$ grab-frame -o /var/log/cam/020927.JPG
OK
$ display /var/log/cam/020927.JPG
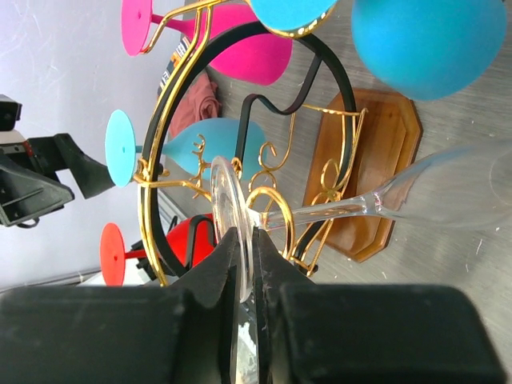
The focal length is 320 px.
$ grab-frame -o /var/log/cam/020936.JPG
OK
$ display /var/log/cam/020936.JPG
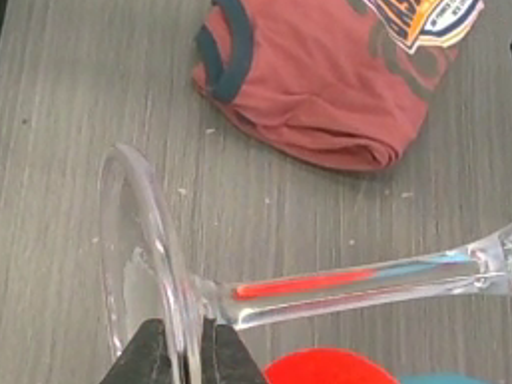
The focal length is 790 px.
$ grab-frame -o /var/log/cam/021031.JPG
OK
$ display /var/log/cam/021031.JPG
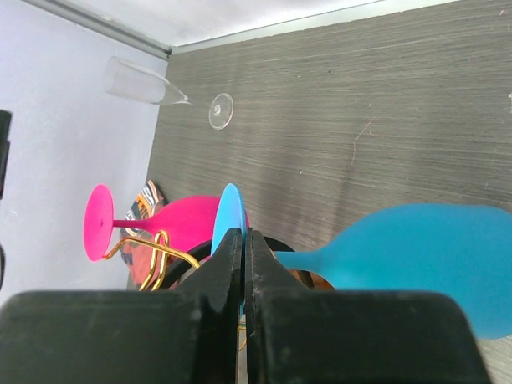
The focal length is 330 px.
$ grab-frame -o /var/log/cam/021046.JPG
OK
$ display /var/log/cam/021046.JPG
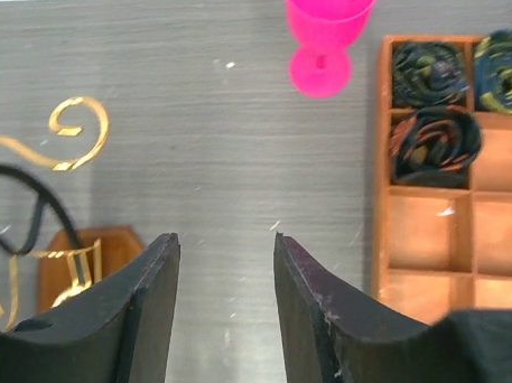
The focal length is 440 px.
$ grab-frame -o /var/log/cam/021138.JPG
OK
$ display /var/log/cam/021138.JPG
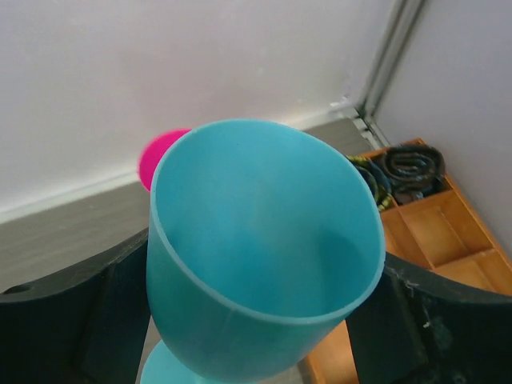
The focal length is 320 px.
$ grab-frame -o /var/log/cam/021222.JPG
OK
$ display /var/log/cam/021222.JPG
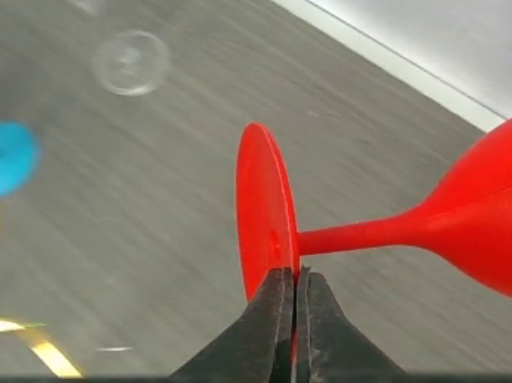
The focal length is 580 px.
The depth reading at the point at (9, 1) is 0.616 meters.
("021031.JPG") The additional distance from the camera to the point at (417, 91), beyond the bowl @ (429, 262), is 0.208 meters.
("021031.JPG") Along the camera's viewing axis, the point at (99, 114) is 0.764 meters out.
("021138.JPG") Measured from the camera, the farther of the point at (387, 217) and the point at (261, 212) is the point at (387, 217).
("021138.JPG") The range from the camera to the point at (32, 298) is 0.064 meters.
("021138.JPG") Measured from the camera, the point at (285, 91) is 0.472 meters away.
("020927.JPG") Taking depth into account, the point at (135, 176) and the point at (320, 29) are 0.356 meters apart.
